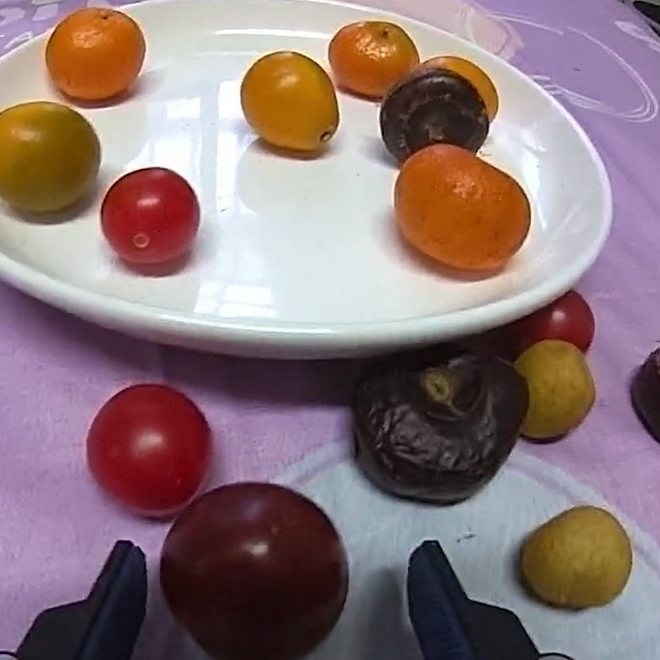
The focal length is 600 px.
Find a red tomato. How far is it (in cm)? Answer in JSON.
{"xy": [146, 446], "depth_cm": 12.5}
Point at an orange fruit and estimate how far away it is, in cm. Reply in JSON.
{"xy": [98, 44], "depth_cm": 21.1}
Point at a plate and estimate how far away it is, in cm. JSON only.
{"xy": [297, 267], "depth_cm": 18.2}
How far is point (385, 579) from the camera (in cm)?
13.7
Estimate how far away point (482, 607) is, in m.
0.092
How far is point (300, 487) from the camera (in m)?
0.148
